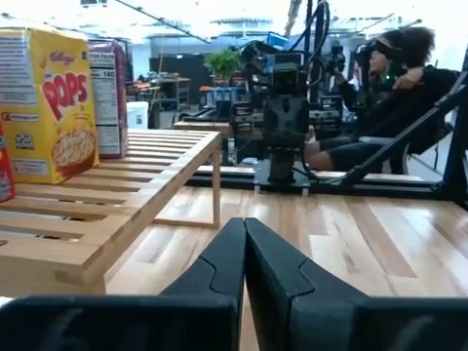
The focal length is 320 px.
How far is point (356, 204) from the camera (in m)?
0.663
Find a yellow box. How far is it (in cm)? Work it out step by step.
Location: (38, 58)
Endpoints: (35, 29), (52, 183)
Span in pixels = √((52 − 35)² + (183 − 29)²) = 155 px
Actual span ≈ 11.8 cm
Distance from the camera = focal length × actual span ÷ span in pixels = 320 × 11.8 ÷ 155 = 24.4 cm
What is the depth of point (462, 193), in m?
0.660
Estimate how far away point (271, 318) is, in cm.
7.2
